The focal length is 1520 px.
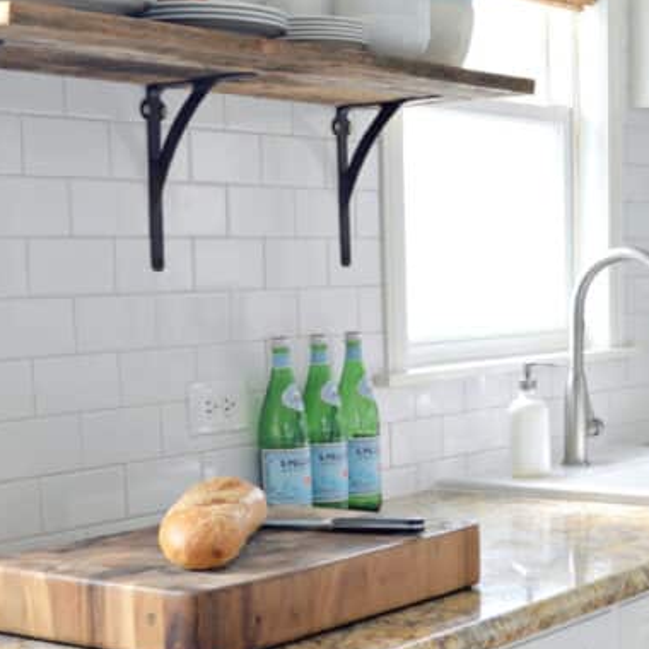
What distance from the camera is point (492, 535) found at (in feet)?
8.13

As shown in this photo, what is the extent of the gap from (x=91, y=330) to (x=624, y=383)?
1.73 metres

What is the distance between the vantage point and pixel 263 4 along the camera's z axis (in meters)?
2.57

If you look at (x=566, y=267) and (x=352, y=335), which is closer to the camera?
(x=352, y=335)

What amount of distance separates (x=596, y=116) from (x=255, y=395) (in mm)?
1400

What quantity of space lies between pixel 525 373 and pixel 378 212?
0.44m

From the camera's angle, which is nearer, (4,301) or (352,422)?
(4,301)

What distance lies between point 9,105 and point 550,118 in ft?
5.53

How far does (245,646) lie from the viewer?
1.72m

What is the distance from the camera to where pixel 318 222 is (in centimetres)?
279

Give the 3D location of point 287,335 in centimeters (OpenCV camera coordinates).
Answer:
(-7, 2, 271)

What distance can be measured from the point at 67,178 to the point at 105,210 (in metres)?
0.09

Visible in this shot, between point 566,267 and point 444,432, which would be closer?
point 444,432

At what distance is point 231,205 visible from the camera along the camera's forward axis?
2.60 m

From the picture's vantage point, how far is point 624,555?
2.29 m

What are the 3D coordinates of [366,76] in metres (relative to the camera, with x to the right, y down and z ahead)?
(0.07, -0.39, 2.39)

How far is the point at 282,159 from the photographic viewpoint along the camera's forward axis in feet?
8.89

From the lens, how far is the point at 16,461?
87.6 inches

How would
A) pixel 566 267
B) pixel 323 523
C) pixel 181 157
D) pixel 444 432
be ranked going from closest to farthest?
1. pixel 323 523
2. pixel 181 157
3. pixel 444 432
4. pixel 566 267

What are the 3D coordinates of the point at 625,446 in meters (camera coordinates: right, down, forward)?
(0.72, 0.29, 3.60)

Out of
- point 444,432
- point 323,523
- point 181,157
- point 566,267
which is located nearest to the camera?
point 323,523

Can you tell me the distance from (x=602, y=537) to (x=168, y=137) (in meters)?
0.94

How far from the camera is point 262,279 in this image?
266 cm
